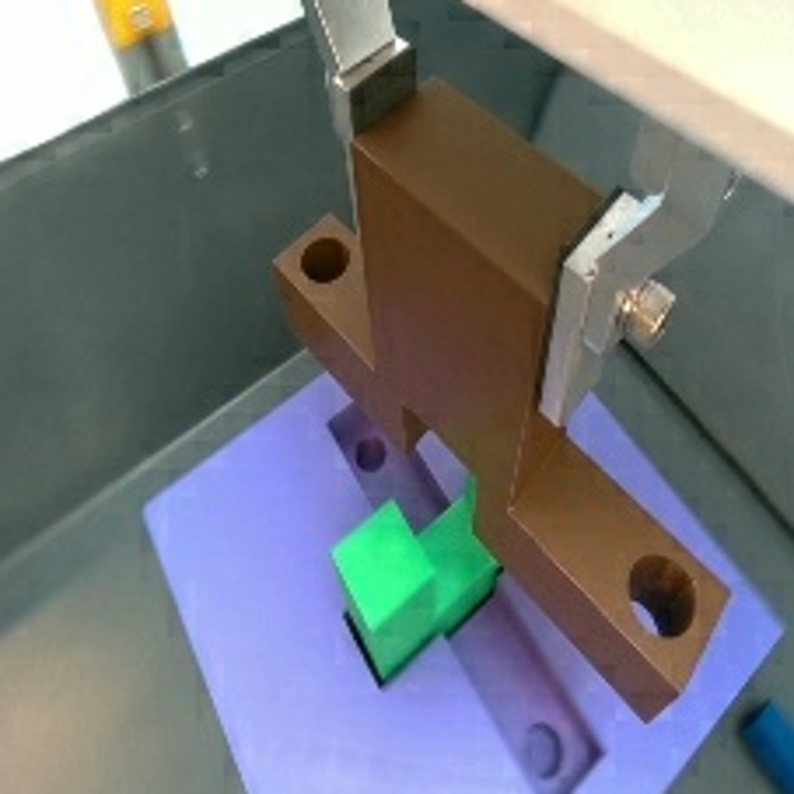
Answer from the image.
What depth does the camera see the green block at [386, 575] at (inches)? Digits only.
8.3
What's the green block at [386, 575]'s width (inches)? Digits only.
1.3
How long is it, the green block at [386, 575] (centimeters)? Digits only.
5.6
